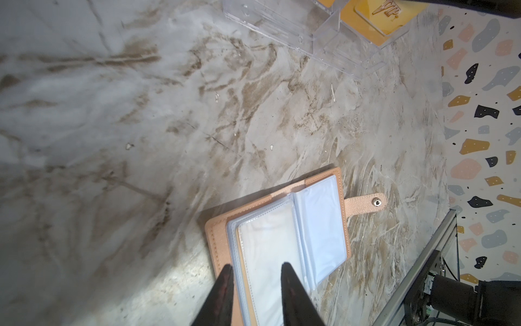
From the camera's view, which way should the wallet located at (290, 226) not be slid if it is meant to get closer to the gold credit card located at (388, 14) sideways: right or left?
left
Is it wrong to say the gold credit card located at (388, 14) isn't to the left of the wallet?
no
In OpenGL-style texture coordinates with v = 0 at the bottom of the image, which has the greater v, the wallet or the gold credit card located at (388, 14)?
the gold credit card
